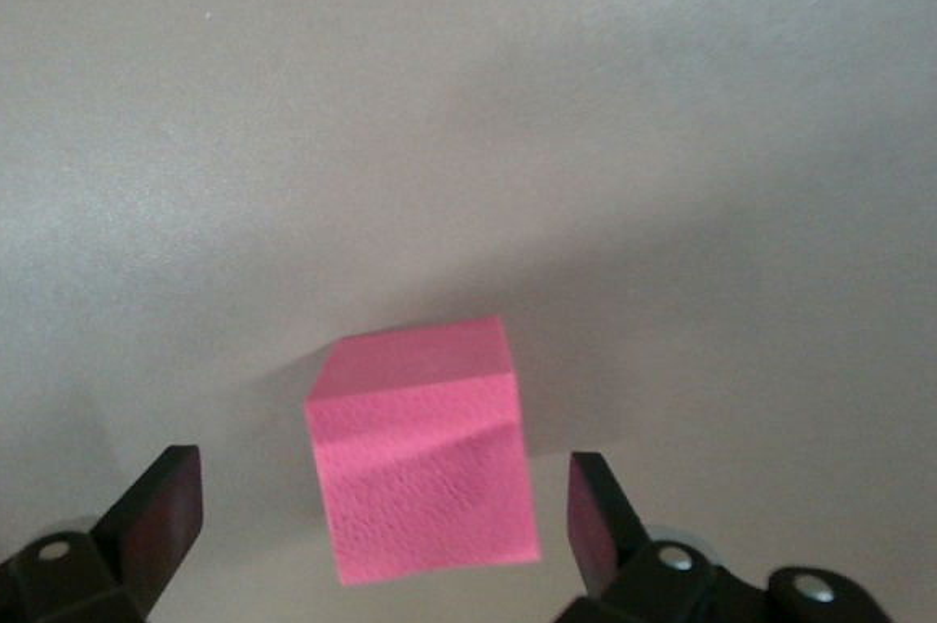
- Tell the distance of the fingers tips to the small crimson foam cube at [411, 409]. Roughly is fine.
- Measured from the fingertips, the small crimson foam cube at [411, 409] is 2 cm away.
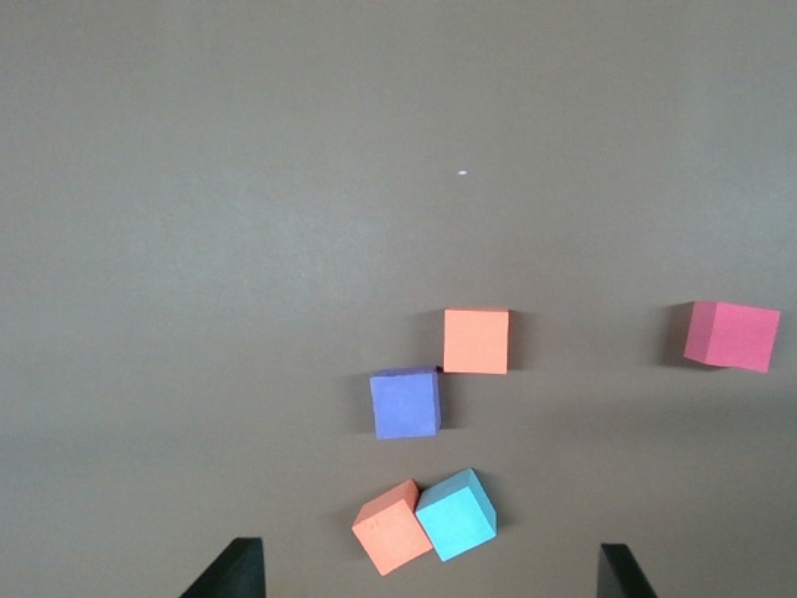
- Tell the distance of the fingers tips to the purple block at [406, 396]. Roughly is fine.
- Measured from the fingertips, the purple block at [406, 396] is 39 cm away.
